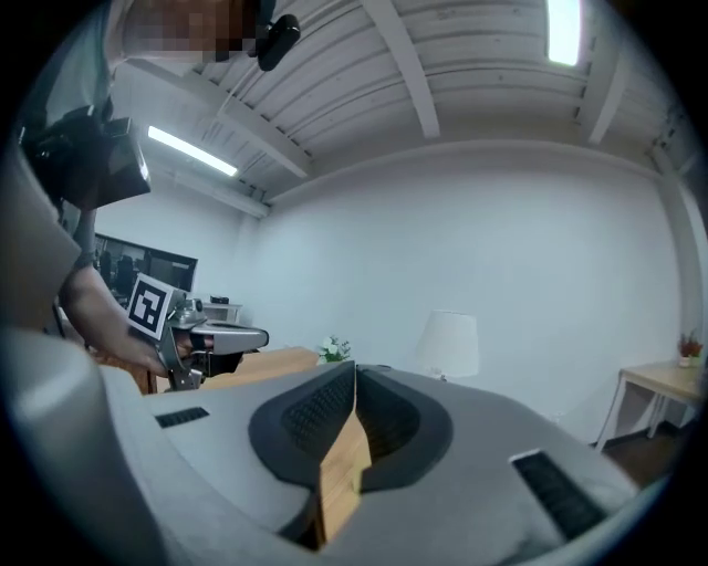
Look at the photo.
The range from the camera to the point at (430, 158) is 1.06 metres.
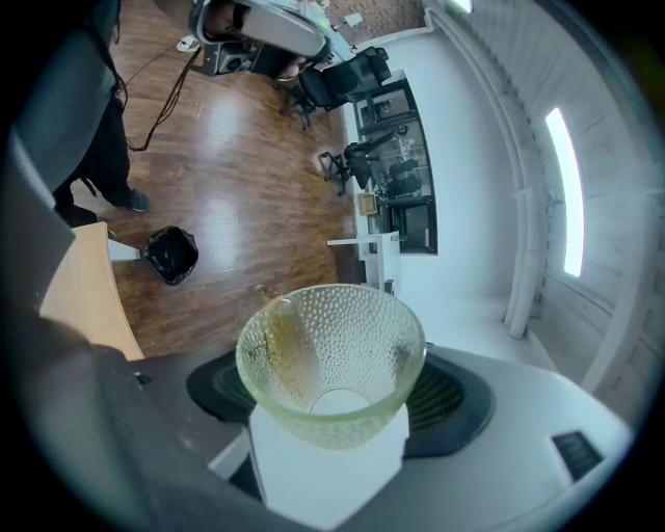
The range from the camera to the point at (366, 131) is 2.35 metres.
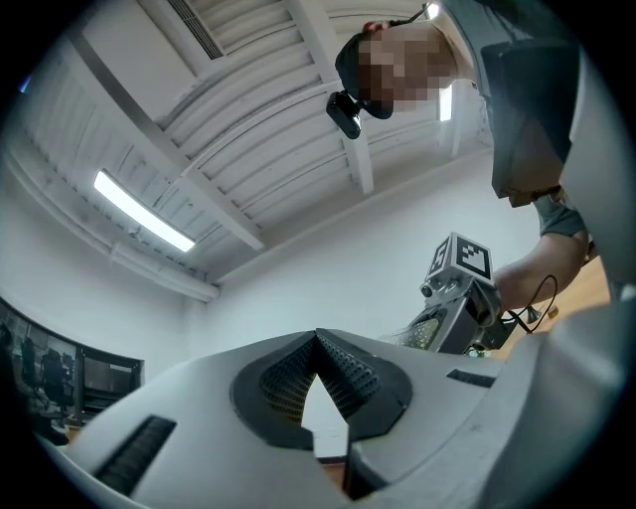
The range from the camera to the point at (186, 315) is 1.64 metres.
